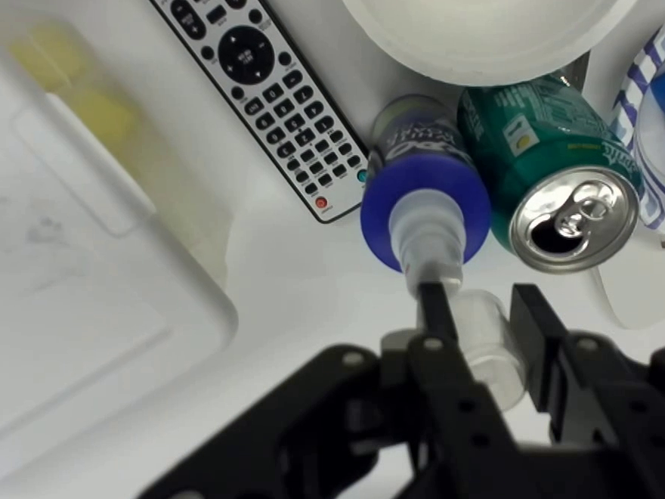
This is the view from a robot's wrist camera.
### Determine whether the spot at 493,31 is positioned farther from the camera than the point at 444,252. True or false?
True

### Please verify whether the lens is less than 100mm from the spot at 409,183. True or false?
False

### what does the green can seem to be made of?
it looks like it's made of metal, probably aluminum.

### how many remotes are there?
just one

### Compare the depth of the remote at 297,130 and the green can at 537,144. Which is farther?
The remote

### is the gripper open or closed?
partly open

